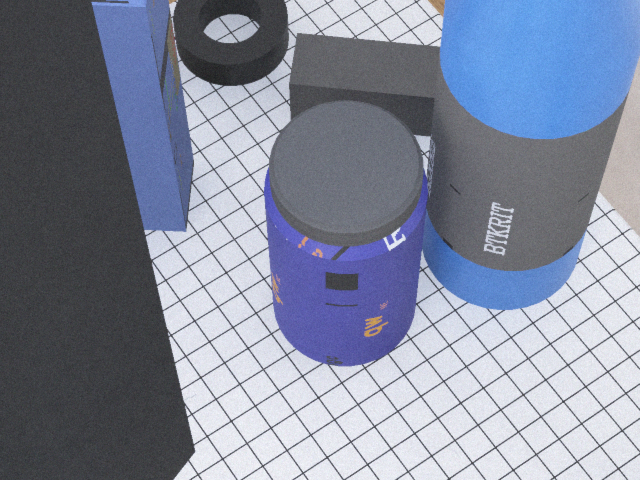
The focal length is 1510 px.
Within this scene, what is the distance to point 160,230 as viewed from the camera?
727mm

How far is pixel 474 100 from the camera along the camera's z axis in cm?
57.0

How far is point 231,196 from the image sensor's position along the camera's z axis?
2.417ft

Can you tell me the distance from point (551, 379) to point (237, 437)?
0.476 ft

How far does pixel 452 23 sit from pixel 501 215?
0.105m

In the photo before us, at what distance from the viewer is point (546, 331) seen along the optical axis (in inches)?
27.60

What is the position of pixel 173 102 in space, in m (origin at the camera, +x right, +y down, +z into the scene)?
(-0.064, -0.060, 0.660)

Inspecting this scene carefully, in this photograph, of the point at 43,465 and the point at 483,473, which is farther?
the point at 483,473

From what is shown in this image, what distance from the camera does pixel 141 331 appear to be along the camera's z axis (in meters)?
0.417

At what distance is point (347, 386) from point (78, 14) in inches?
16.22

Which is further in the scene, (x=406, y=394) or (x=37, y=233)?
(x=406, y=394)

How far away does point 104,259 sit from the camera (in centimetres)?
37.0

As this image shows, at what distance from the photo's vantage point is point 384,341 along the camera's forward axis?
675 mm

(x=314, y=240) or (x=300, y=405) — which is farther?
(x=300, y=405)

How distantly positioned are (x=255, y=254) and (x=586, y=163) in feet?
0.608

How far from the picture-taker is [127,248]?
0.378 metres

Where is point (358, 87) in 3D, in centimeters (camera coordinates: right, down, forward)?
(1.8, -7.3, 72.4)
